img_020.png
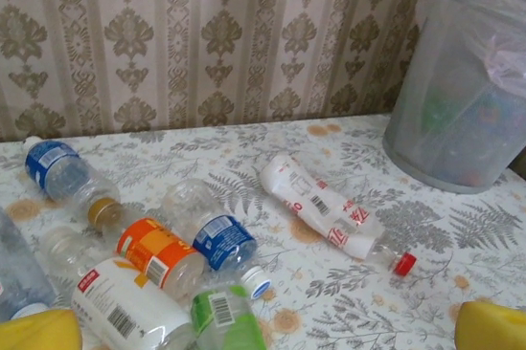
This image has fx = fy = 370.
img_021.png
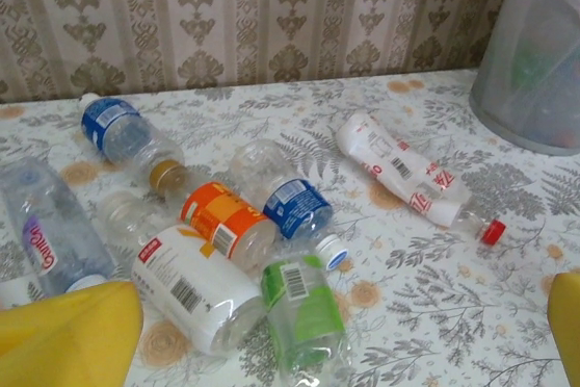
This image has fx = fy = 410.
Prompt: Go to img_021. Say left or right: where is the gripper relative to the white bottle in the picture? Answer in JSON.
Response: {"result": "right"}

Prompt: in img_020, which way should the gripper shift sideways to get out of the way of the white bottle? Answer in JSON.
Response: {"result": "right"}

